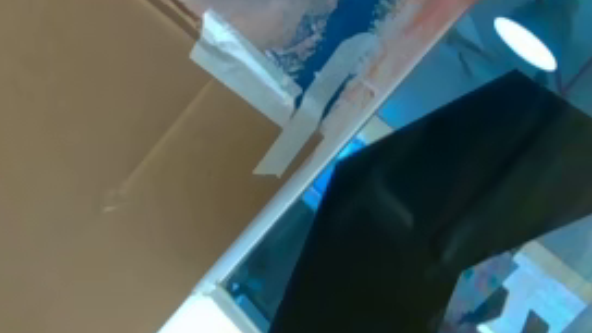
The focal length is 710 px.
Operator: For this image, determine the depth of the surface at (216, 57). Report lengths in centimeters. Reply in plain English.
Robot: Relative to the camera, the surface at (216, 57) sits at a depth of 66.1 cm.
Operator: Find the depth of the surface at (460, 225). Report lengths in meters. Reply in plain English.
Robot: From where the picture was taken, the surface at (460, 225) is about 0.814 m away.
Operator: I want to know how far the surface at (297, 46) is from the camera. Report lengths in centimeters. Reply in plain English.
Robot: Relative to the camera, the surface at (297, 46) sits at a depth of 73.4 cm.
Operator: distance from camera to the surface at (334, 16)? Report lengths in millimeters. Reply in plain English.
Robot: Along the camera's viewing axis, the surface at (334, 16) is 744 mm out.
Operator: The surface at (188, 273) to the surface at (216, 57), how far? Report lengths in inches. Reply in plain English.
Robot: From the surface at (188, 273) to the surface at (216, 57) it is 11.5 in.
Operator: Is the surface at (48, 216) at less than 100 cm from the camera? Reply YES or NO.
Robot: YES
